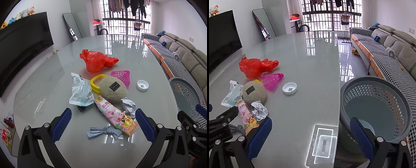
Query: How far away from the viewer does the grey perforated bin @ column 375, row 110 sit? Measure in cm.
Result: roughly 35.0 cm
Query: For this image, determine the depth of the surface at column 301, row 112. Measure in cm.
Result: roughly 20.4 cm
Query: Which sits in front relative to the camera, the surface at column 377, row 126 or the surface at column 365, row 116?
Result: the surface at column 377, row 126
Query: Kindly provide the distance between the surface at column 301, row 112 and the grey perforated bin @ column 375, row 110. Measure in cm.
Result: roughly 34.2 cm
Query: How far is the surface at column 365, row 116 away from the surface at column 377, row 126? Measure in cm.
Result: roughly 8.4 cm
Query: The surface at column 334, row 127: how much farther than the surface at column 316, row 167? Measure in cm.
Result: roughly 5.5 cm
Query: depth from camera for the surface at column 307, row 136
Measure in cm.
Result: roughly 16.2 cm
